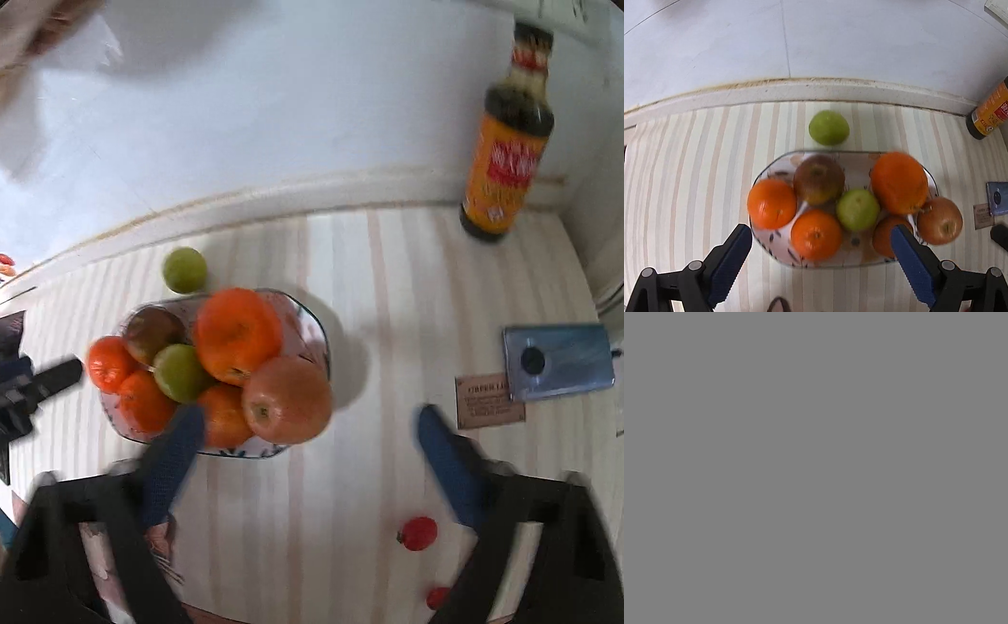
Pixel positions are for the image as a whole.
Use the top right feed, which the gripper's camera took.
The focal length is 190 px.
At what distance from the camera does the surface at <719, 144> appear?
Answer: 30.5 cm.
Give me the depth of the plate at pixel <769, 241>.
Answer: 22.7 cm.
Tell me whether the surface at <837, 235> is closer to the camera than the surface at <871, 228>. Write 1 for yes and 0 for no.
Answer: 1
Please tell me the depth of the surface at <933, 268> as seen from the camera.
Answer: 6.1 cm.
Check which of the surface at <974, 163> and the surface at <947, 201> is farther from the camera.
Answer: The surface at <974, 163>.
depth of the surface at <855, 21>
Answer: 19.8 cm.
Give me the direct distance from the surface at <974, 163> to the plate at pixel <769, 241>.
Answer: 41.1 cm.
